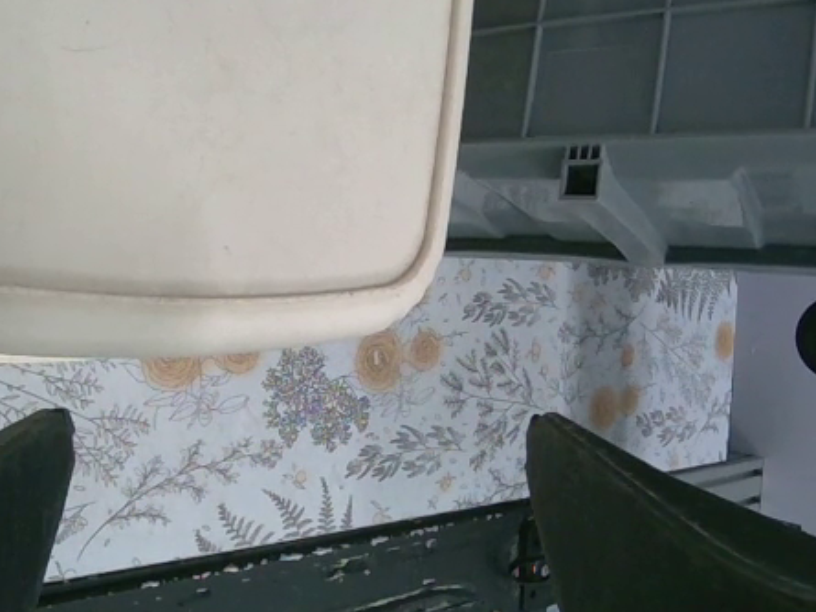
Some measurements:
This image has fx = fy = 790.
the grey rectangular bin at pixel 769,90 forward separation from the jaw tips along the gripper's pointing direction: 16.9 centimeters
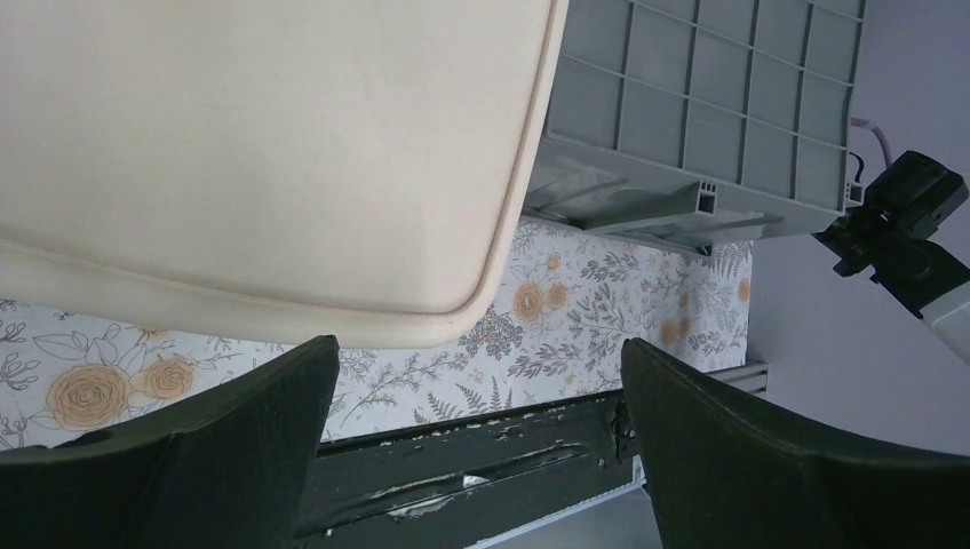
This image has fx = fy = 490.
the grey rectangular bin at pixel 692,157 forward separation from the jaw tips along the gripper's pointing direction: 19.4 centimeters
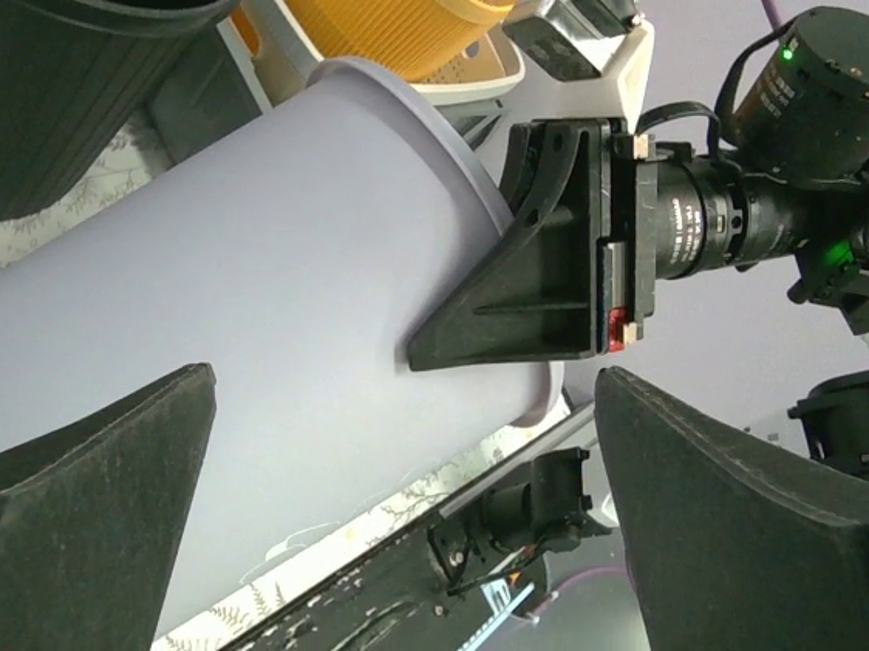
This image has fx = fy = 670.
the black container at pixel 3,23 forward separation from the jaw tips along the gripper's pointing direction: 23.6 centimeters
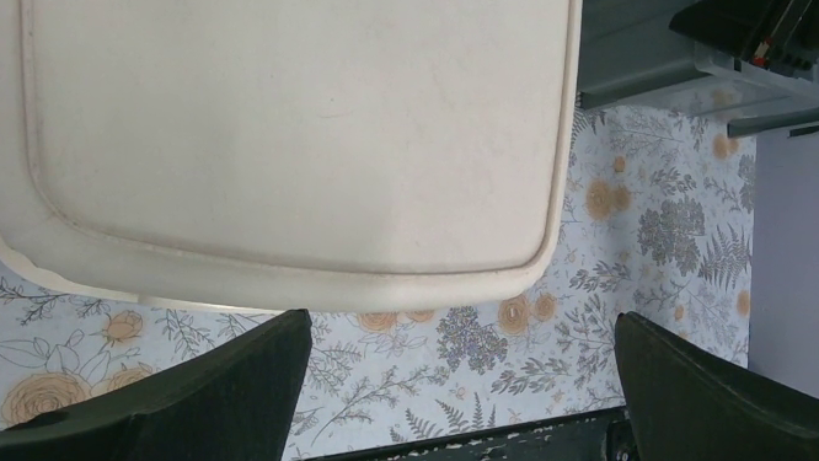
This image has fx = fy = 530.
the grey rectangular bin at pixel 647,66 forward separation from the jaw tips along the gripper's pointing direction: 35.7 centimeters
